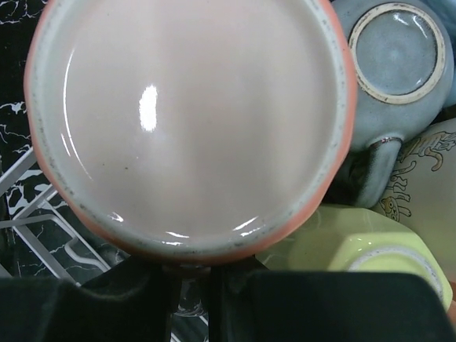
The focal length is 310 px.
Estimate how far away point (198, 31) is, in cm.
6.9
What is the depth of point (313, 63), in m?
0.069
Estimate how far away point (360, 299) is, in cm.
3.1
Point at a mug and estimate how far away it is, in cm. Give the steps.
Pixel: (191, 135)
Edges: (31, 132), (351, 132)
Size in the image = 351 - 31 = 320 px
True size: about 7.4 cm
Depth = focal length * true size / size in the image = 310 * 7.4 / 320 = 7.2 cm
